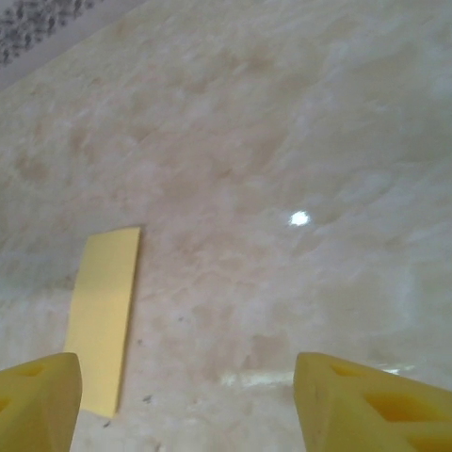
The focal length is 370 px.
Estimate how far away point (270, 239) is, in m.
0.324
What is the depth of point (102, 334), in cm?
38.9
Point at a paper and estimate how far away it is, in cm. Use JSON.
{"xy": [104, 316], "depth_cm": 39.5}
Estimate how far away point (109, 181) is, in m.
0.455
